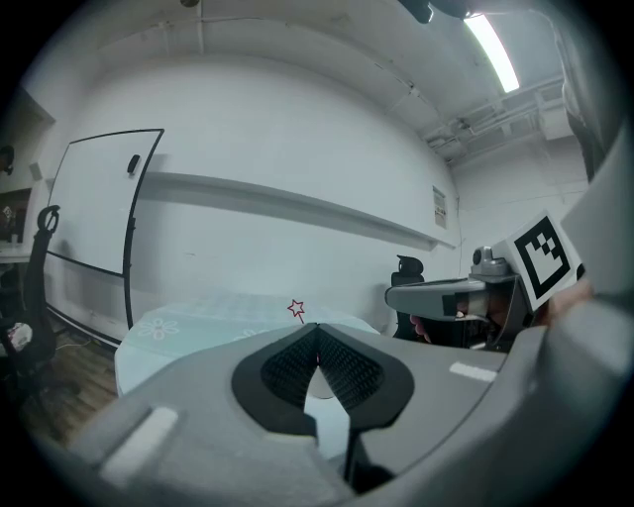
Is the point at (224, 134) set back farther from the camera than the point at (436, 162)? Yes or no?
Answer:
no
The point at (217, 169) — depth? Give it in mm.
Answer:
roughly 776 mm
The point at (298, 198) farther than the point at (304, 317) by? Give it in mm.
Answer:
roughly 328 mm
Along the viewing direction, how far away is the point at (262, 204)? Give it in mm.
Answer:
roughly 1032 mm
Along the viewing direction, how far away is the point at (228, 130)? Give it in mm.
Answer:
roughly 786 mm
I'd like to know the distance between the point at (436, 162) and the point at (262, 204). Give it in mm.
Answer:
roughly 2692 mm
